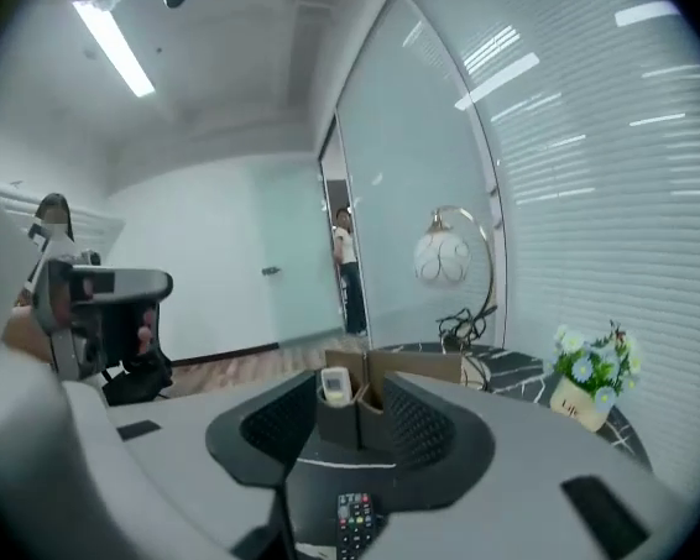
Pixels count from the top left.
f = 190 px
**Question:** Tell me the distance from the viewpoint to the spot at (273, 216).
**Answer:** 211 cm from the camera.

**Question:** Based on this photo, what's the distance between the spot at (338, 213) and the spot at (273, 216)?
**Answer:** It's about 80 cm.

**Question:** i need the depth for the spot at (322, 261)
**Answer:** It's about 233 cm away.

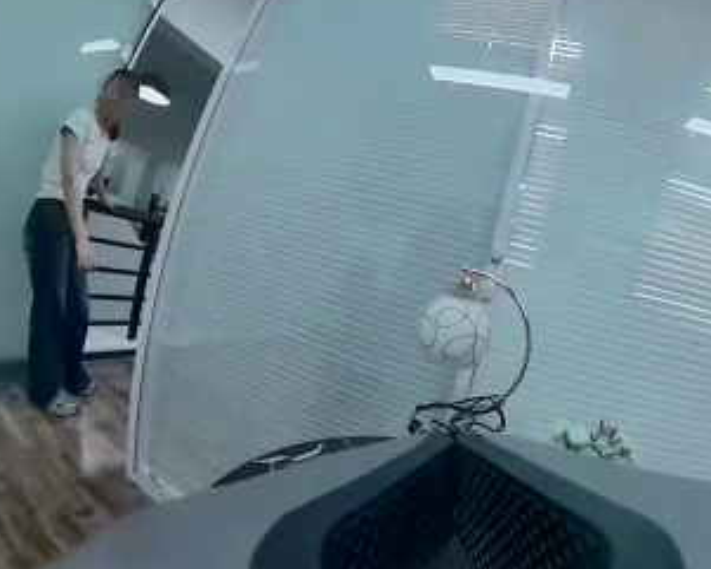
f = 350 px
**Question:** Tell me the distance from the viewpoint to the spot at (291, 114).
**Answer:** 110 cm from the camera.

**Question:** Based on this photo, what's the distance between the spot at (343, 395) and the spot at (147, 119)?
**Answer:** It's about 186 cm.

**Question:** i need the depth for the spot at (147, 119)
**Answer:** It's about 183 cm away.

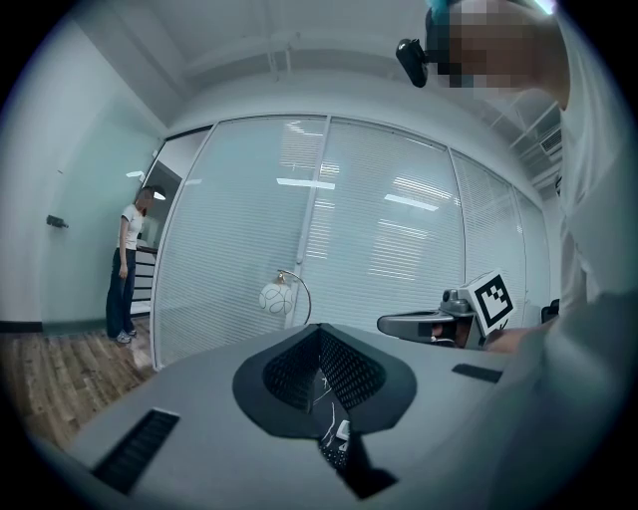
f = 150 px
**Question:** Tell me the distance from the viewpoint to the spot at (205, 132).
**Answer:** 111 cm from the camera.

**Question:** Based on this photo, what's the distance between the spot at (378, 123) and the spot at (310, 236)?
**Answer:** It's about 112 cm.

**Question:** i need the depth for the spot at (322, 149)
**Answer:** It's about 93 cm away.

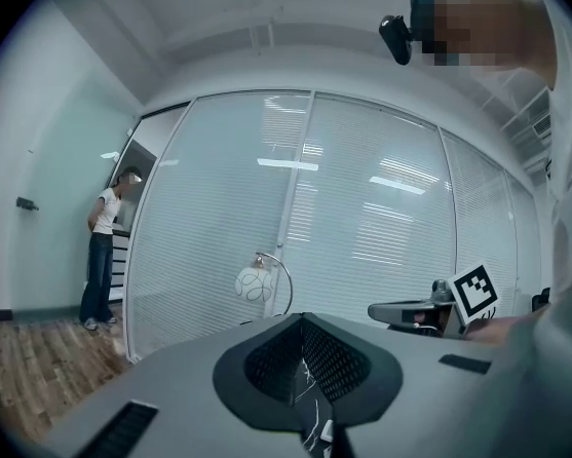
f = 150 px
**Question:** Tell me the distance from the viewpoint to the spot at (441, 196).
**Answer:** 75 cm from the camera.

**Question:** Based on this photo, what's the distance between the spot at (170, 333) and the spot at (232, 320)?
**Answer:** It's about 48 cm.

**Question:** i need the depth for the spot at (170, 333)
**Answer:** It's about 75 cm away.

